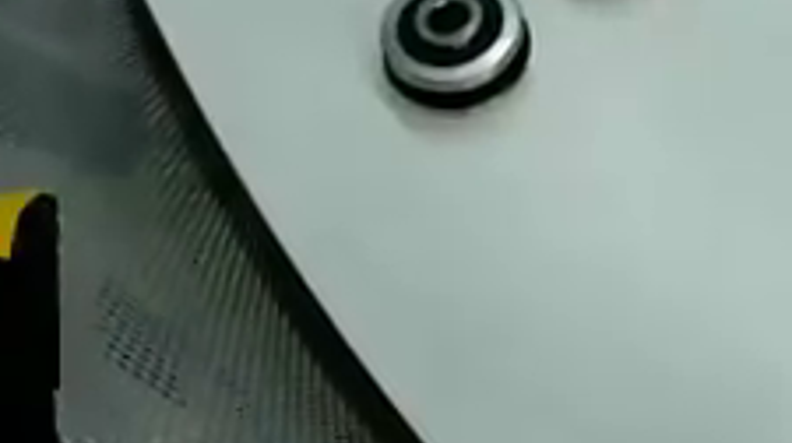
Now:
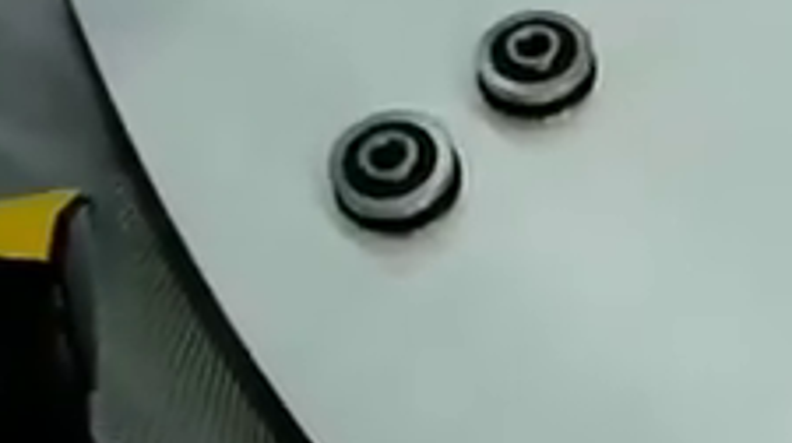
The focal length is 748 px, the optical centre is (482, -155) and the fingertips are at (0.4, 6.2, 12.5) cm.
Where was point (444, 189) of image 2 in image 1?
[510, 58]
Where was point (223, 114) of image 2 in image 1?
out of view
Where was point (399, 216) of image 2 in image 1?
[459, 88]
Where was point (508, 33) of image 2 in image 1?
out of view
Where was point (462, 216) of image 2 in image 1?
[529, 89]
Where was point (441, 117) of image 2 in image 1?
out of view
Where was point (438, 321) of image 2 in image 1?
[495, 217]
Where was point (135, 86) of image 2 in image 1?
out of view
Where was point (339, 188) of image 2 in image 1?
[391, 56]
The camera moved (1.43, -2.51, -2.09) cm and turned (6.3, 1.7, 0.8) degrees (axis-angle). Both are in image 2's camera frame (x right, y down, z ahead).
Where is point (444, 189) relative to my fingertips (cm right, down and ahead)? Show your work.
Same point in image 1: (510, 58)
Lens distortion: too large to triangulate
Depth ~ 21.9 cm
Right of the camera ~ -1.2 cm
Down from the camera ~ 10.9 cm
From the fingertips = (right, down, depth) - fingertips = (-1.2, 10.9, 21.9) - (0.4, 6.2, 12.5) = (-1.6, 4.7, 9.4) cm
Is that point where the fingertips would close? no
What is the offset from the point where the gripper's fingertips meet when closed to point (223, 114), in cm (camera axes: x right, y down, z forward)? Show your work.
Same point in image 1: out of view, so can't triangulate
Depth ~ 27.1 cm
Right of the camera ~ -10.3 cm
Down from the camera ~ 10.7 cm
From the fingertips = (right, down, depth) - fingertips = (-10.3, 10.7, 27.1) - (0.4, 6.2, 12.5) = (-10.7, 4.5, 14.6) cm
Is that point where the fingertips would close? no
